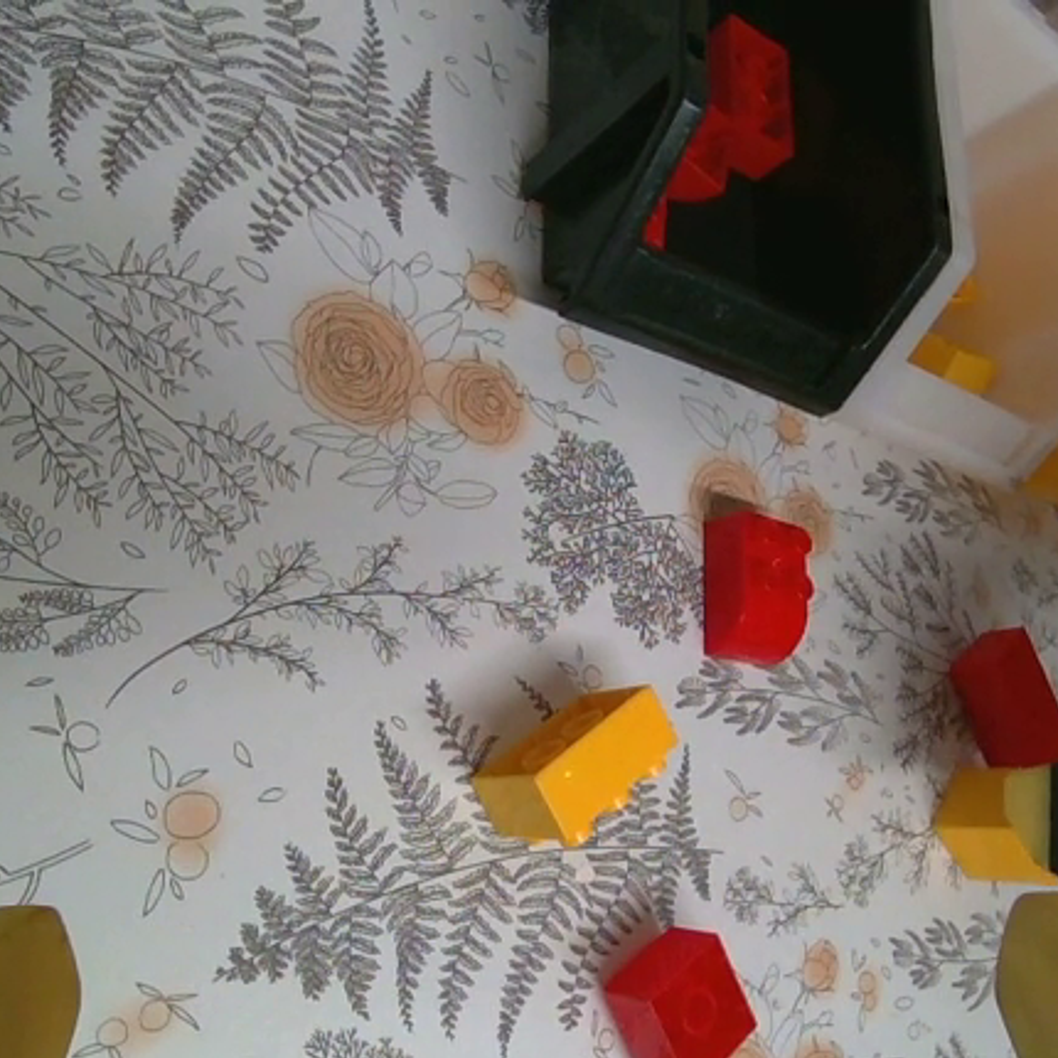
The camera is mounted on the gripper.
Q: How far does the square yellow brick at <572, 773> lie from the point of view of this shot in centimetres?
A: 24.6 centimeters
Q: Next: overall length of the square yellow brick at <572, 773>. (Unit: centimetres)
A: 5.5 centimeters
